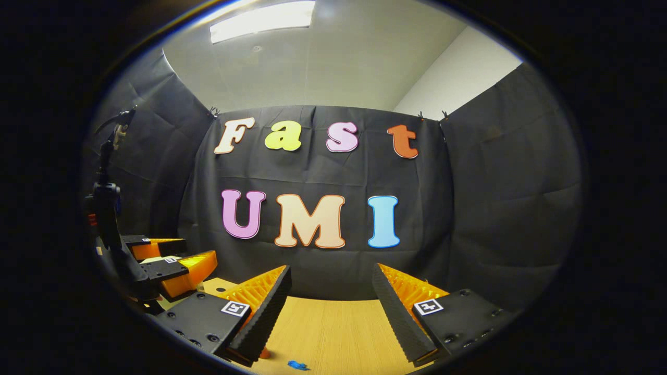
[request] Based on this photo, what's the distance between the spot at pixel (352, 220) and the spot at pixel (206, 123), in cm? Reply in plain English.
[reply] Between the spot at pixel (352, 220) and the spot at pixel (206, 123), the distance is 139 cm.
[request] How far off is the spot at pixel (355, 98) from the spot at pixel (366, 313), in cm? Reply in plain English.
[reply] The real-world distance between the spot at pixel (366, 313) and the spot at pixel (355, 98) is approximately 282 cm.
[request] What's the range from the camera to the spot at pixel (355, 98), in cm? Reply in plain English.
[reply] The distance between the lens and the spot at pixel (355, 98) is 212 cm.
